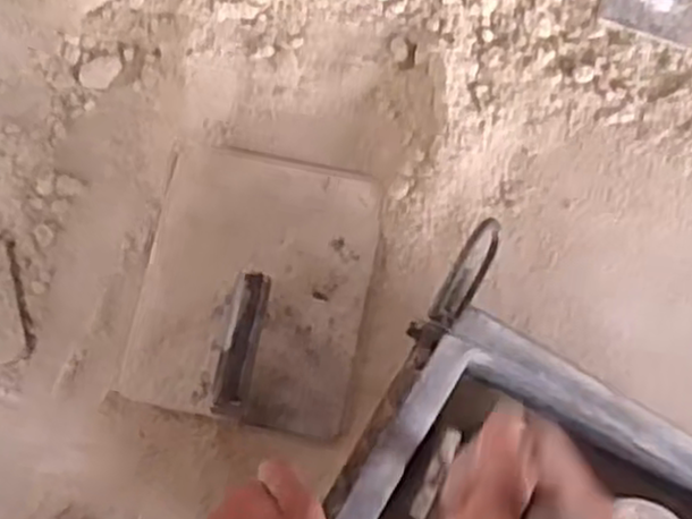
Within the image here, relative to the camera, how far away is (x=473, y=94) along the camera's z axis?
26.36 inches

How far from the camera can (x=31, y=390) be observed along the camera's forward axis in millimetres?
602

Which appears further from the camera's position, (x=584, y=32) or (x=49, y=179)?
(x=584, y=32)

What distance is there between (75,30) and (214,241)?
0.679 ft

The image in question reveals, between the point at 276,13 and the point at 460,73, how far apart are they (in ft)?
0.496

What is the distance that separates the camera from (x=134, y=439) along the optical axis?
1.973 ft

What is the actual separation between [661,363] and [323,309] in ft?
0.838

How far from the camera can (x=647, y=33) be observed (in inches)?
28.63

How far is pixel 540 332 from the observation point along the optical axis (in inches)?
26.08

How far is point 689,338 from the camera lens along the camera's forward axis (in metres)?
0.669

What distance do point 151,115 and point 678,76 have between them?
42.3 cm

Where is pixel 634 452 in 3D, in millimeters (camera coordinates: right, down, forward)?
(169, 115, 521)

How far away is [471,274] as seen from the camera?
0.583 meters

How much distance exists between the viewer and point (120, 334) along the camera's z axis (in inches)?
24.49

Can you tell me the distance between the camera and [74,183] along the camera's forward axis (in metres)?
0.651

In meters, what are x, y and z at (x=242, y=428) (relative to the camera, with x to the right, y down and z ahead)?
(-0.076, 0.124, 0.613)

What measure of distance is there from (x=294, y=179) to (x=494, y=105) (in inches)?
6.43

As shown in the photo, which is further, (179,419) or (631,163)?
(631,163)

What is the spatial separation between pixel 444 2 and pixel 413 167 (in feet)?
0.452

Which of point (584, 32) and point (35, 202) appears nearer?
point (35, 202)

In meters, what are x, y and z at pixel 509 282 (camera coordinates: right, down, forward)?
(0.123, 0.018, 0.664)
